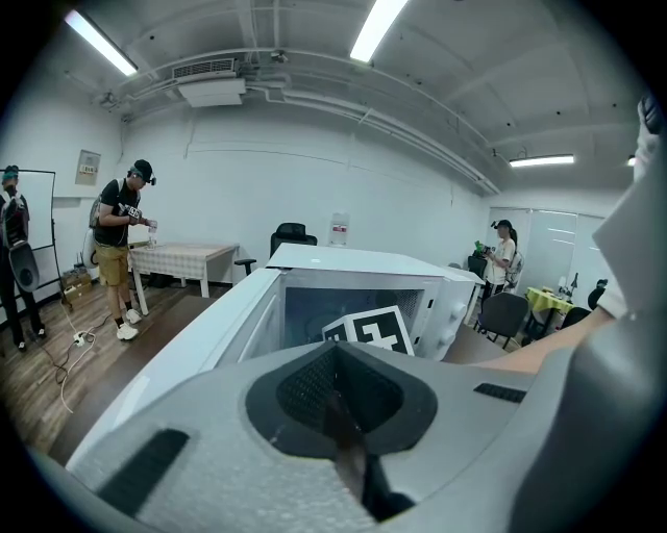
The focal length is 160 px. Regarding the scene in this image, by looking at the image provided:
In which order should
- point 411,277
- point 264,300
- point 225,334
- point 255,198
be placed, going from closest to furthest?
point 225,334 → point 264,300 → point 411,277 → point 255,198

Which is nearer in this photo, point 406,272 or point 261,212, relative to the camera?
point 406,272

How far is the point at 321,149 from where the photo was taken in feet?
6.73

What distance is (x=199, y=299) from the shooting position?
1.748ft

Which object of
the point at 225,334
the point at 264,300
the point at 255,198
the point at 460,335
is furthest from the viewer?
the point at 255,198

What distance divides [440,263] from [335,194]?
2682 millimetres

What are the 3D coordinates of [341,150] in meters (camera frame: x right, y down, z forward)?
(0.114, -1.764, 2.121)

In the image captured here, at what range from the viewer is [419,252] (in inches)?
112.77

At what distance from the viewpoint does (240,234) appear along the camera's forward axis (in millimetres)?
2075

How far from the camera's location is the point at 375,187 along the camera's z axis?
2.38 m

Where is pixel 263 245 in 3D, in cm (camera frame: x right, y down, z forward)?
(-104.3, -28.1, 219.4)

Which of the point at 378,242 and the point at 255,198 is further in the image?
the point at 378,242

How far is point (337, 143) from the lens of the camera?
6.818 feet

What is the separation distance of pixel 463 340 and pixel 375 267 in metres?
0.53

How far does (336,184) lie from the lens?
2229 millimetres

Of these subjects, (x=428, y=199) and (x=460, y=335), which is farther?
(x=428, y=199)

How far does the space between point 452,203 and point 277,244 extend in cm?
360.6

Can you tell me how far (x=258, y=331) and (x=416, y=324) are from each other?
336mm

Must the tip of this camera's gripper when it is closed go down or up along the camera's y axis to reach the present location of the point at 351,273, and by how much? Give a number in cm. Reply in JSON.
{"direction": "up", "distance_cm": 3.9}

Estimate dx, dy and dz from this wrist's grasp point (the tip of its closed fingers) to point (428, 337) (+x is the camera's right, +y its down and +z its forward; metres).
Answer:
(0.223, 0.126, 0.218)

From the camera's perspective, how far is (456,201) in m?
2.86

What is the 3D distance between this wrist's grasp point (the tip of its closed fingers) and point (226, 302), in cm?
9.8

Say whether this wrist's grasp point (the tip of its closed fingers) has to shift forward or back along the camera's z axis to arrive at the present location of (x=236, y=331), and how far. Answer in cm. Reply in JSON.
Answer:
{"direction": "back", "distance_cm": 2.6}

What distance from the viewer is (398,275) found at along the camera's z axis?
0.903ft

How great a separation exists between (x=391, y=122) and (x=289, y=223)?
2028mm

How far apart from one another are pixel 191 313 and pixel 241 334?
22.66 inches

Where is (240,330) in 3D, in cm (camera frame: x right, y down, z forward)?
(-6.1, 4.3, 8.9)
